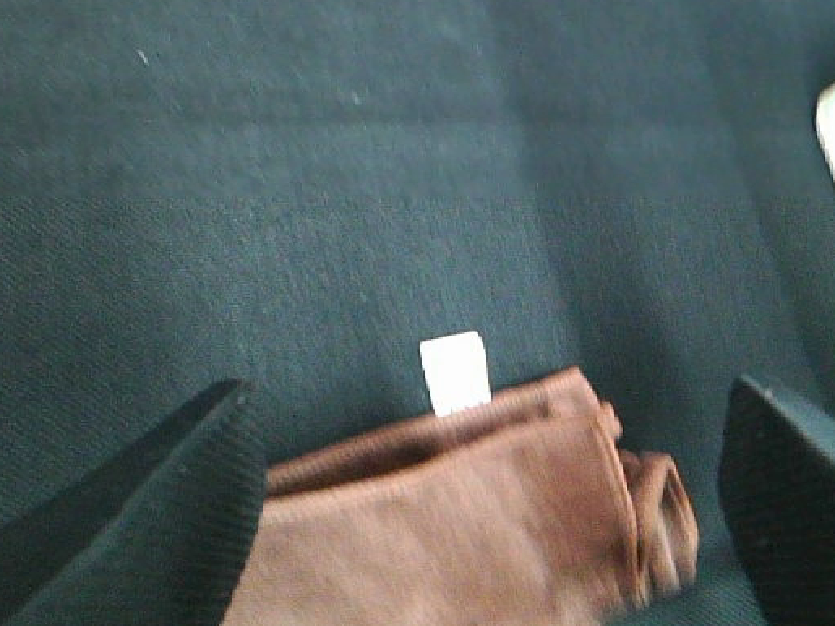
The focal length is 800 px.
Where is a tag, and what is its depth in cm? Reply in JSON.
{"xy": [454, 365], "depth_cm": 32.1}
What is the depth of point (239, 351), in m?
0.276
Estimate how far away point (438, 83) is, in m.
0.365
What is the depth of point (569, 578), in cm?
31.8
